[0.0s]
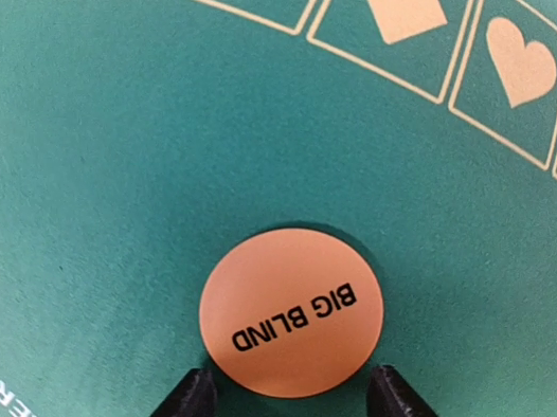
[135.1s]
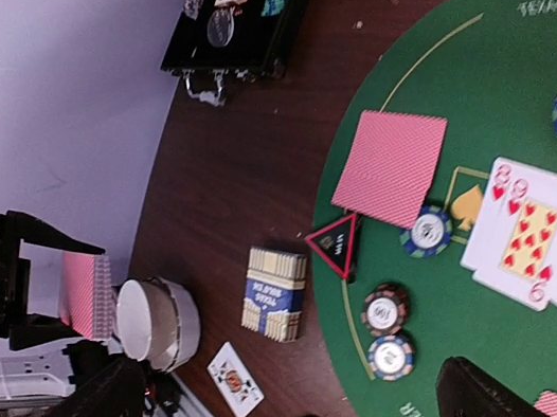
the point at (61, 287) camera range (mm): 276
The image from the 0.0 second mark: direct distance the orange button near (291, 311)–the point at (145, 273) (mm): 41
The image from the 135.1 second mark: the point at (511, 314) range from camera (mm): 221
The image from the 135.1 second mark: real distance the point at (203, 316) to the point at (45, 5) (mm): 558
